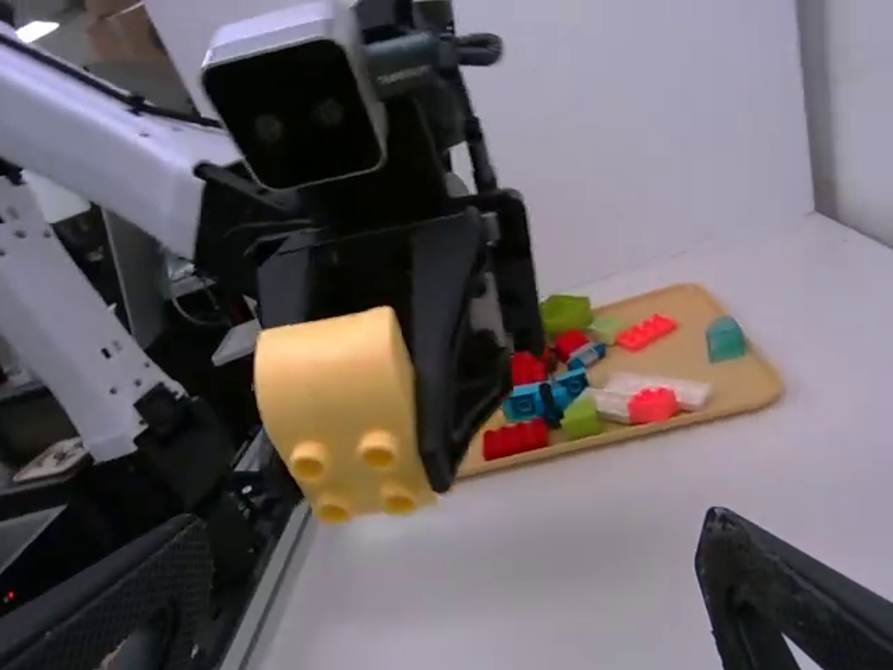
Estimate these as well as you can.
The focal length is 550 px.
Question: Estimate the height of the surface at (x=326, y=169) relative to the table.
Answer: 0.332 m

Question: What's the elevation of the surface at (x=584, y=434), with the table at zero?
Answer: 0.017 m

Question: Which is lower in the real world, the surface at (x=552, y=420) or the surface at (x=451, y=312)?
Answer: the surface at (x=552, y=420)

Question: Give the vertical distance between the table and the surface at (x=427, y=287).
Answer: 0.295 m

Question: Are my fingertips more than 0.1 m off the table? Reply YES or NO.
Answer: YES

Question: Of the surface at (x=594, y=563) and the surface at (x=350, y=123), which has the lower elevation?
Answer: the surface at (x=594, y=563)

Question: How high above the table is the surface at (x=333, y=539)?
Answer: 0.000 m

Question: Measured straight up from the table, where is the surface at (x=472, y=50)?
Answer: 0.346 m

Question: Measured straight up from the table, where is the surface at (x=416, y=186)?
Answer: 0.315 m

